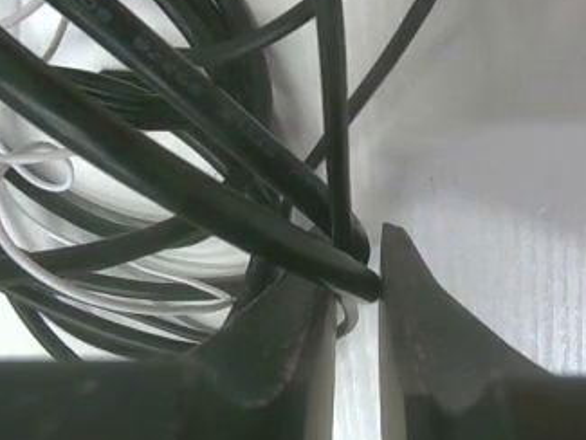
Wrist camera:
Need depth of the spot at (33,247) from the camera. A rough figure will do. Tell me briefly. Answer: Around 253 mm.
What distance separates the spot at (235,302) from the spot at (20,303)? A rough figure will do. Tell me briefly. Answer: Roughly 78 mm.
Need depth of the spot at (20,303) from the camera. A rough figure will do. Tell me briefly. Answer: Looks like 241 mm.
